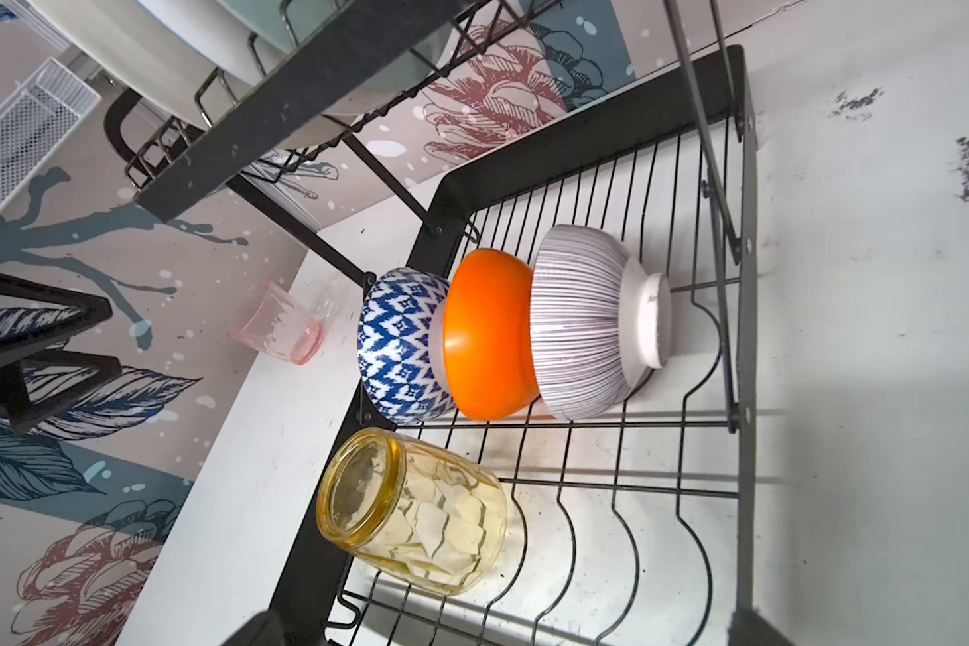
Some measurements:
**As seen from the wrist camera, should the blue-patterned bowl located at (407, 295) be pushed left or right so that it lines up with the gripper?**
Right

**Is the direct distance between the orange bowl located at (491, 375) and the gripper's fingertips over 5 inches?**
Yes

